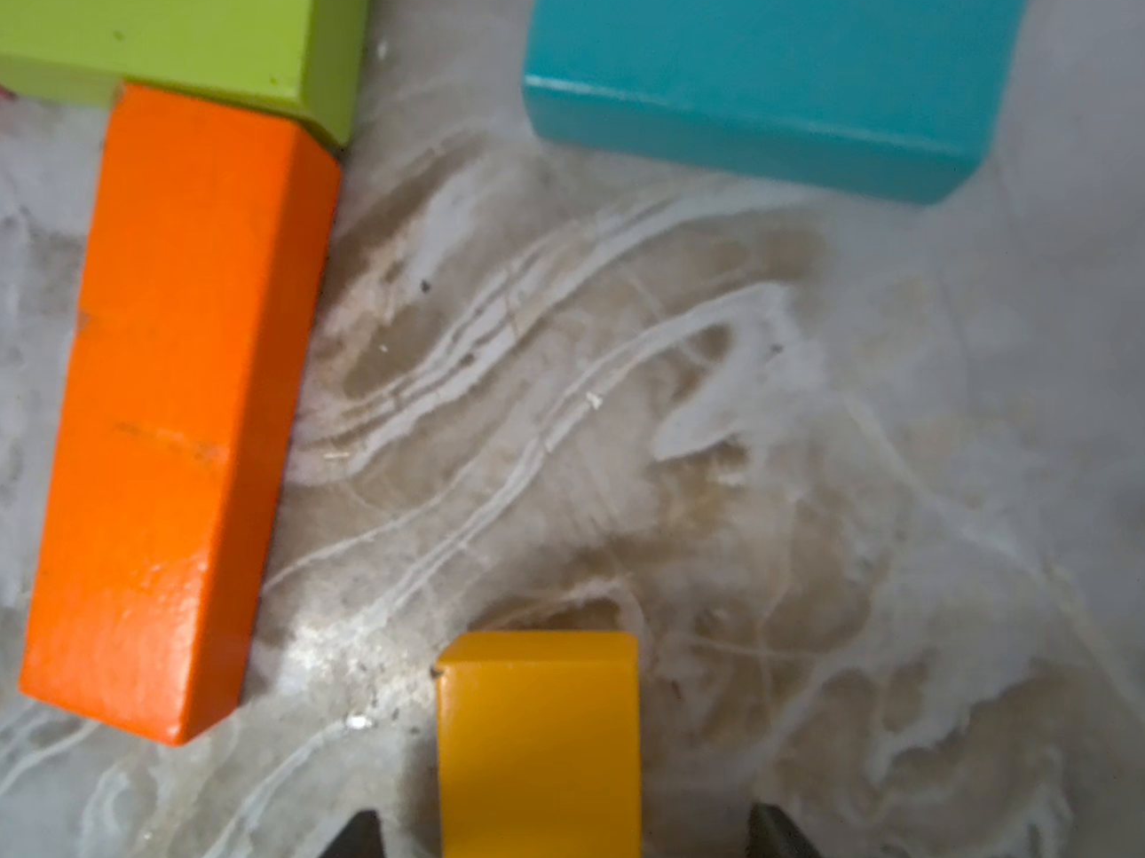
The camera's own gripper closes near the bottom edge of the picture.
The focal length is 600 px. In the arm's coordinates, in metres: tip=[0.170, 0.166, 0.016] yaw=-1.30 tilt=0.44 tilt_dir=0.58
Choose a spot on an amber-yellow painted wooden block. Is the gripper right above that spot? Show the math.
Amber-yellow painted wooden block: pixel (539, 711)
Spot straight below the gripper: (573, 842)
Gap right in the picture ≈ -0.003 m
Gap up in the picture ≈ 0.025 m
Picture right, in the arm's axes = (cos(yaw), sin(yaw)) = (cos(-1.30), sin(-1.30)) = (0.267, -0.964)
Picture up, in the arm's axes = (-sin(yaw), cos(yaw)) = (0.964, 0.267)
Move = gap right * picture right + gap up * picture up = -0.003 * (0.267, -0.964) + 0.025 * (0.964, 0.267) = (0.023, 0.010) m
New position = tip + move = (0.170, 0.166) + (0.023, 0.010) = (0.193, 0.176) m
Distance to move = sqrt(0.023^2 + 0.010^2) = 0.025 m
Lined up (within 0.02 m)? 0.025 >= 0.02, so no
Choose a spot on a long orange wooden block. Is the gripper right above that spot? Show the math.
Long orange wooden block: pixel (183, 405)
Spot straight below the gripper: (573, 842)
Gap right in the picture ≈ -0.056 m
Gap up in the picture ≈ 0.063 m
Picture right, in the arm's axes = (cos(yaw), sin(yaw)) = (cos(-1.30), sin(-1.30)) = (0.267, -0.964)
Picture up, in the arm's axes = (-sin(yaw), cos(yaw)) = (0.964, 0.267)
Move = gap right * picture right + gap up * picture up = -0.056 * (0.267, -0.964) + 0.063 * (0.964, 0.267) = (0.046, 0.071) m
New position = tip + move = (0.170, 0.166) + (0.046, 0.071) = (0.216, 0.237) m
Distance to move = sqrt(0.046^2 + 0.071^2) = 0.085 m
Lined up (within 0.02 m)? 0.085 >= 0.02, so no
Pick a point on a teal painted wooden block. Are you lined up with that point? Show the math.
Teal painted wooden block: pixel (762, 75)
Spot straight below the gripper: (573, 842)
Gap right in the picture ≈ 0.024 m
Gap up in the picture ≈ 0.101 m
Picture right, in the arm's axes = (cos(yaw), sin(yaw)) = (cos(-1.30), sin(-1.30)) = (0.267, -0.964)
Picture up, in the arm's axes = (-sin(yaw), cos(yaw)) = (0.964, 0.267)
Move = gap right * picture right + gap up * picture up = 0.024 * (0.267, -0.964) + 0.101 * (0.964, 0.267) = (0.104, 0.004) m
New position = tip + move = (0.170, 0.166) + (0.104, 0.004) = (0.274, 0.170) m
Distance to move = sqrt(0.104^2 + 0.004^2) = 0.104 m
Lined up (within 0.02 m)? 0.104 >= 0.02, so no
